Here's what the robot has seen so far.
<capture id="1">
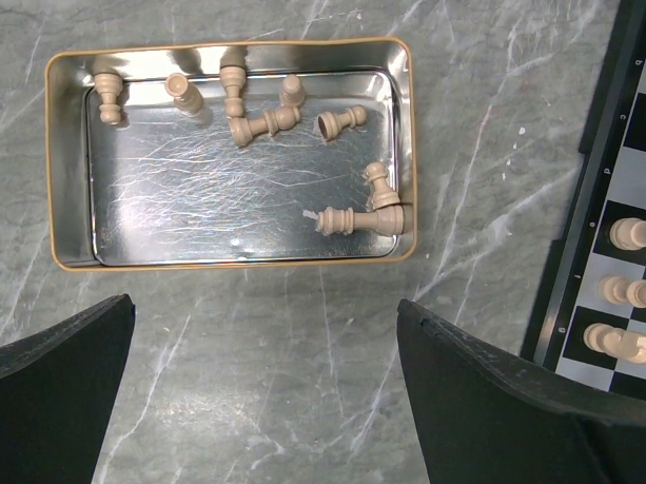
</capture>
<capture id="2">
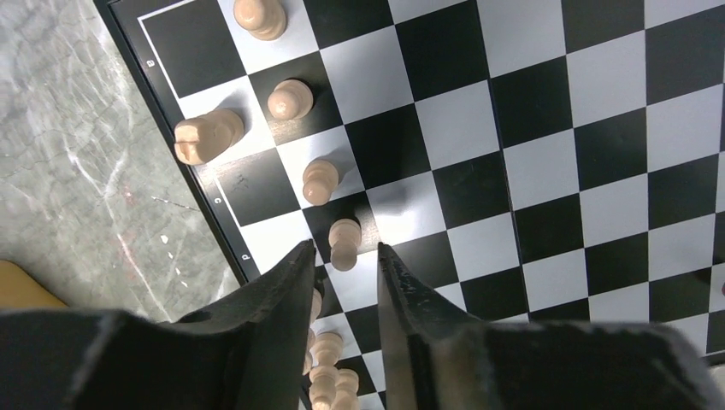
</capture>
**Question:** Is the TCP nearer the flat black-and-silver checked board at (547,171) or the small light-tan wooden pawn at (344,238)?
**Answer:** the small light-tan wooden pawn

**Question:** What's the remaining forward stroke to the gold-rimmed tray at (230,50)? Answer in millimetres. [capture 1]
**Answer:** 152 millimeters

